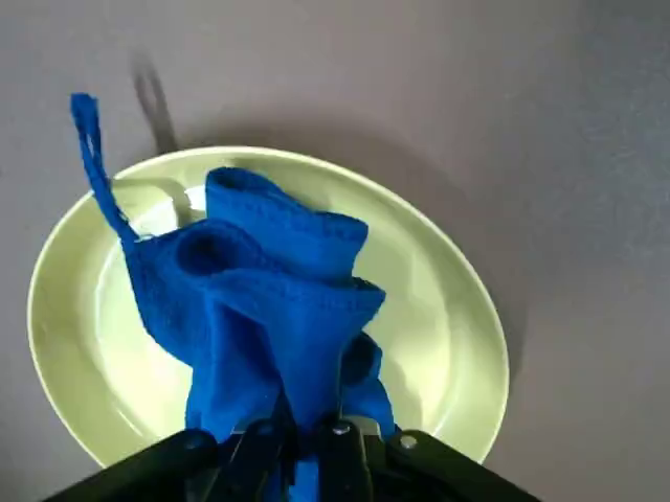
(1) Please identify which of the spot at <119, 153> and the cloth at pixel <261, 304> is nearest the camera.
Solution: Of the spot at <119, 153> and the cloth at pixel <261, 304>, the lower depth value goes to the cloth at pixel <261, 304>.
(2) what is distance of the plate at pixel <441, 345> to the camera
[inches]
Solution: The camera is separated from the plate at pixel <441, 345> by 6.5 in.
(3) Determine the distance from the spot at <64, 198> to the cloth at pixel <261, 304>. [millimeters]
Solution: The spot at <64, 198> and the cloth at pixel <261, 304> sit about 98 mm from each other.
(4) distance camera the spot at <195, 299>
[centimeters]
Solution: Along the camera's viewing axis, the spot at <195, 299> is 13.5 cm out.
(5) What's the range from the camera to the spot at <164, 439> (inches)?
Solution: The spot at <164, 439> sits 4.1 in from the camera.
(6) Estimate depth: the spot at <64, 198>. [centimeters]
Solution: The camera is separated from the spot at <64, 198> by 15.7 cm.
